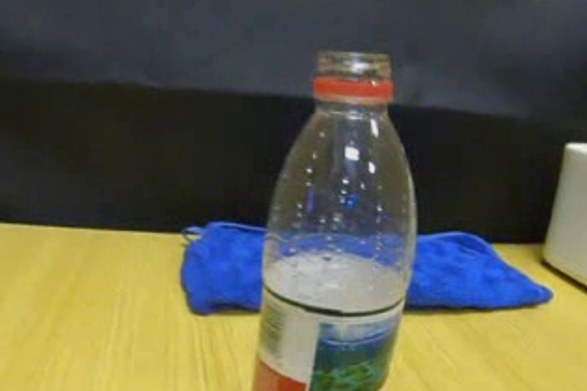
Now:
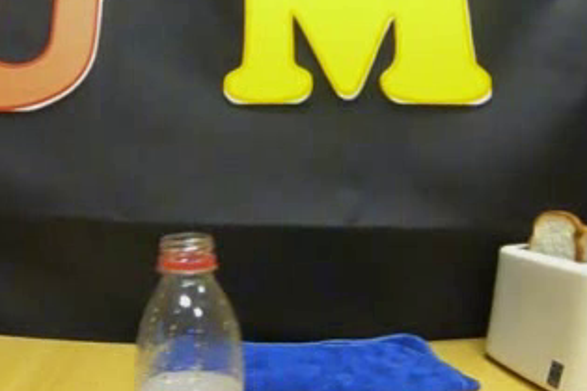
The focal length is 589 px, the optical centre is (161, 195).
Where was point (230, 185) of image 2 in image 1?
[275, 51]
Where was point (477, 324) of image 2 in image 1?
[535, 229]
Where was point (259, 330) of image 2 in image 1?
hidden
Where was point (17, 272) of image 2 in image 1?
[23, 153]
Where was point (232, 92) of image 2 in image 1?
out of view
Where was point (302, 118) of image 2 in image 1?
out of view
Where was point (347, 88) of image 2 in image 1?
out of view
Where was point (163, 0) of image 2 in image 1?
out of view
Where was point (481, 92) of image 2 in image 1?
out of view
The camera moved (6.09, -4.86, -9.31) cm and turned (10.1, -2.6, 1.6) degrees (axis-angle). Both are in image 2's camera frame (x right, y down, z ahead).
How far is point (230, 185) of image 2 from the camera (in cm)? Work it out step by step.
In image 1: (275, 51)
Lens distortion: too large to triangulate
Estimated depth ≈ 67.7 cm
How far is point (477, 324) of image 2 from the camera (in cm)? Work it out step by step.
In image 1: (535, 229)
Lens distortion: too large to triangulate
Estimated depth ≈ 65.4 cm
